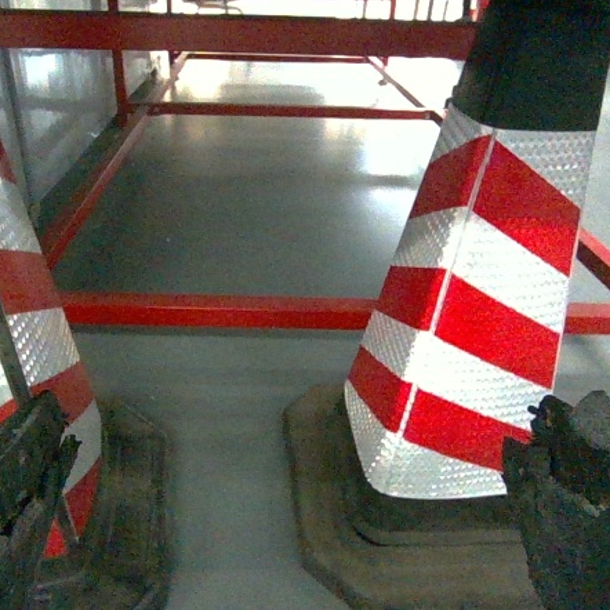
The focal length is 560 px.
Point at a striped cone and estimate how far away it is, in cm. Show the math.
Pixel: (460, 344)
Opposite edges: (388, 276), (561, 339)
Apparent size = √((561 - 388)² + (339 - 276)²) = 184 px
Physical size ≈ 18.6 cm
Distance = focal length · physical size / apparent size = 560 · 18.6 / 184 = 56.6 cm
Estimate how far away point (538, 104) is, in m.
0.468
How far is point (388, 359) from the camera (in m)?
0.627
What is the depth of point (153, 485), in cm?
69.1
